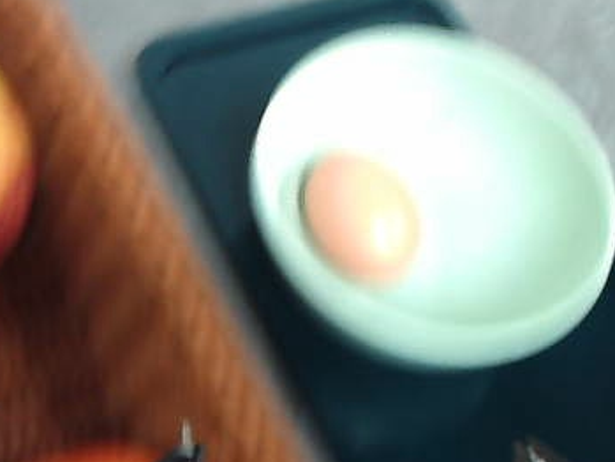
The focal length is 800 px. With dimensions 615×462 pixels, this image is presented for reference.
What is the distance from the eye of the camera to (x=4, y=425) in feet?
0.894

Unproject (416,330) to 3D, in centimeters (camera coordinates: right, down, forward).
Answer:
(3.6, 3.3, 26.2)

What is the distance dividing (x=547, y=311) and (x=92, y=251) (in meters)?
0.160

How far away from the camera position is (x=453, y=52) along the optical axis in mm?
329

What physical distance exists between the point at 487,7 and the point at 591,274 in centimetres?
19.6

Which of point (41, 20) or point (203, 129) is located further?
point (203, 129)

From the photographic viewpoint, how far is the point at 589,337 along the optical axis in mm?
338

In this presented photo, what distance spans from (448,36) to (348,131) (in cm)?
10.9

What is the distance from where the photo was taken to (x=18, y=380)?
280 millimetres

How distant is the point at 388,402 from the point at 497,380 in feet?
0.160

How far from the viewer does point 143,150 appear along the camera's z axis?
0.344 meters

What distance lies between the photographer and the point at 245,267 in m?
0.326

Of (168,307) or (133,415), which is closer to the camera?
(168,307)

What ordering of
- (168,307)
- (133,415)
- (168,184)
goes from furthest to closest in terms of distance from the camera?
1. (168,184)
2. (133,415)
3. (168,307)

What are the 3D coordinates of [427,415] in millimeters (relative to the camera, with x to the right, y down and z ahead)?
(47, 72, 308)

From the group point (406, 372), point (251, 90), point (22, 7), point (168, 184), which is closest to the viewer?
point (22, 7)

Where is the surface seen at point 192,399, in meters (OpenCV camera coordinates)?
(-0.035, 0.051, 0.244)

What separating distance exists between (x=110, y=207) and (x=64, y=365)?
63 millimetres

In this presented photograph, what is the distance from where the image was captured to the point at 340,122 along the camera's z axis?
1.086 feet

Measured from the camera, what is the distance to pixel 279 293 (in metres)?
0.323

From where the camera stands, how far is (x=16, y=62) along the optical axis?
0.294m

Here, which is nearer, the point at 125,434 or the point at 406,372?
the point at 125,434

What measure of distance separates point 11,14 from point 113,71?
7.0 centimetres
